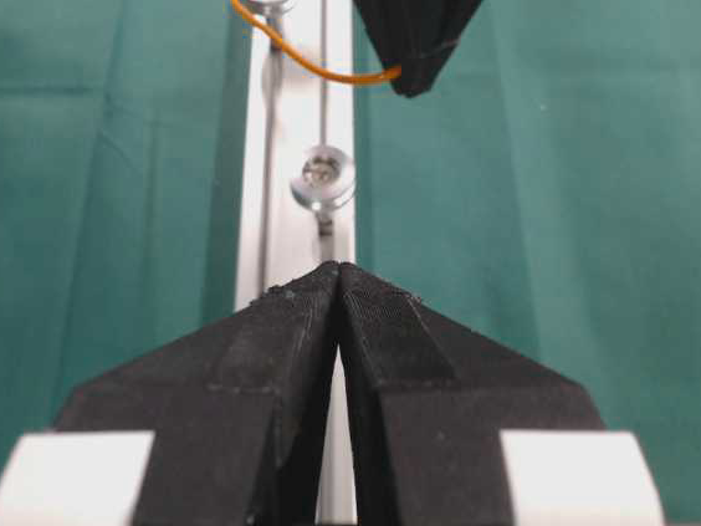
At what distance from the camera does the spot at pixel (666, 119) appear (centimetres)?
That's 46.3 centimetres.

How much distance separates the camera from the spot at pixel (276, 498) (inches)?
Maybe 2.6 inches.

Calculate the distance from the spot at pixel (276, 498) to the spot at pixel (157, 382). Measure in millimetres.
Approximately 14 millimetres.

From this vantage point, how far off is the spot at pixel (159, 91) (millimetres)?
It's about 476 millimetres away.

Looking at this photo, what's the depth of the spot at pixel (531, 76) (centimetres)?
It's about 48.2 centimetres away.

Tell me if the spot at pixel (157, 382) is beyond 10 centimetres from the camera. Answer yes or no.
No

